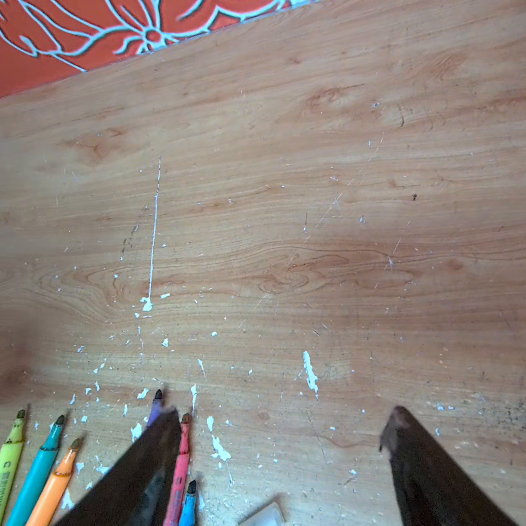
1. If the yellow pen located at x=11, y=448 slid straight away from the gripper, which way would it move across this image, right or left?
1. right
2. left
2
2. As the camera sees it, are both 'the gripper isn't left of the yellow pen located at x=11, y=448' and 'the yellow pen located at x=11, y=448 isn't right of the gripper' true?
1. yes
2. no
1
